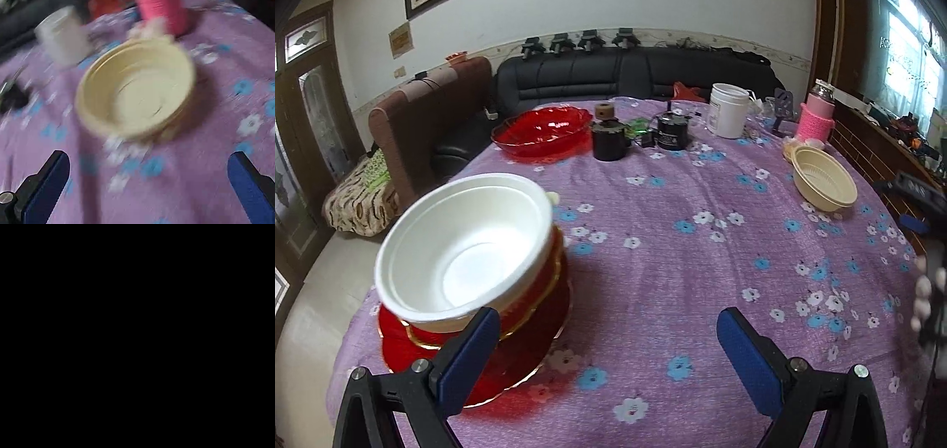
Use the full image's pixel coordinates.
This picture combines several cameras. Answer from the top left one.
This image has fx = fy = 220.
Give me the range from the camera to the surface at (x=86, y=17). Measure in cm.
Depth: 125.3cm.
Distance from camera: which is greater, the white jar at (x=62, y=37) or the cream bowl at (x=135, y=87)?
The white jar is the farther one.
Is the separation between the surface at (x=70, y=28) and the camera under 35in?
yes
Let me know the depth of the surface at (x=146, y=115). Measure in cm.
The surface at (x=146, y=115) sits about 26.8cm away.
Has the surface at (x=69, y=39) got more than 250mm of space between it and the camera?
yes
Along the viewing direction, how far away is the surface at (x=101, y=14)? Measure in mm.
977mm.
